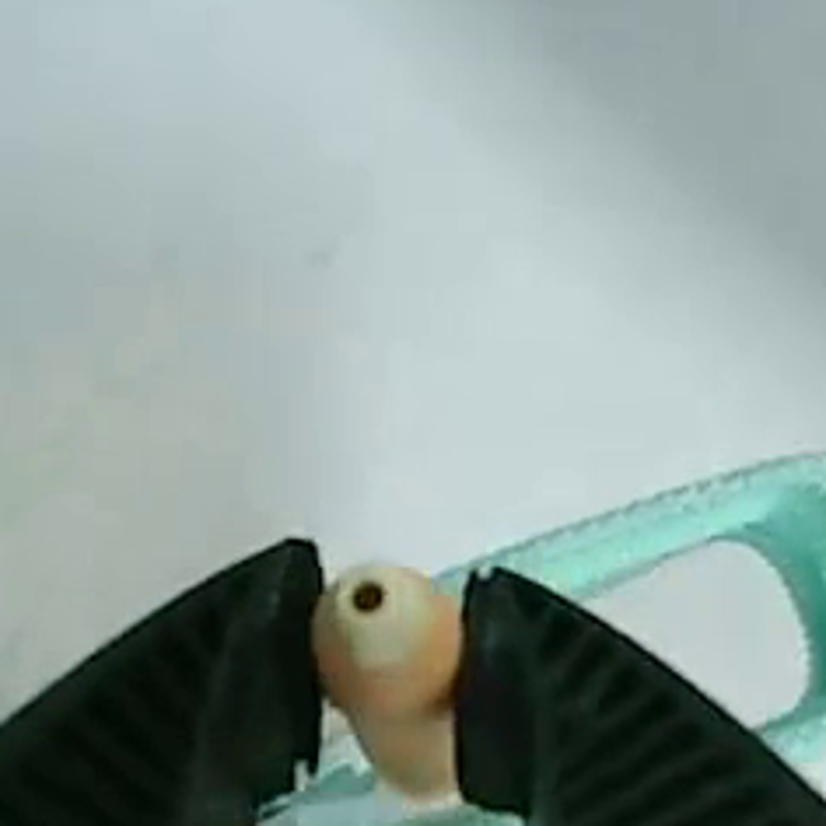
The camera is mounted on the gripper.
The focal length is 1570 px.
sensor-to-small cream bead distance (millimetres): 130
true width of the small cream bead (millimetres): 11
